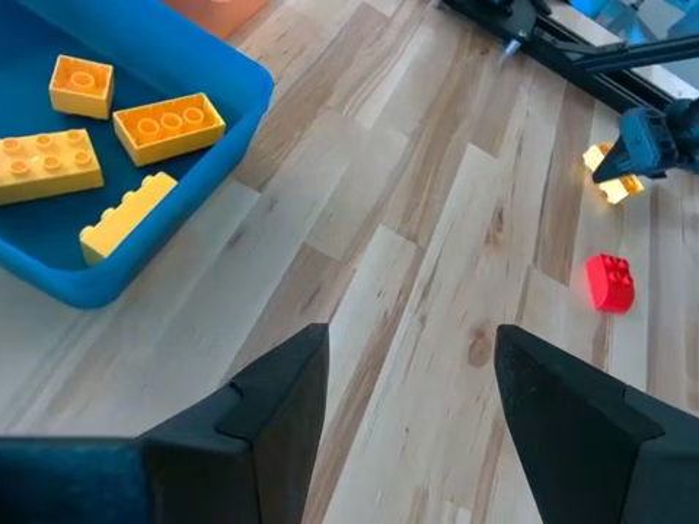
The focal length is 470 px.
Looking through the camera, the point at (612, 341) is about 39 centimeters away.
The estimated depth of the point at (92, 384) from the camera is 26 centimeters.
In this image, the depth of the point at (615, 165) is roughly 45 centimeters.
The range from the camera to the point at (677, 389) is 39 centimeters.
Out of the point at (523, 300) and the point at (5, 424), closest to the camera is the point at (5, 424).
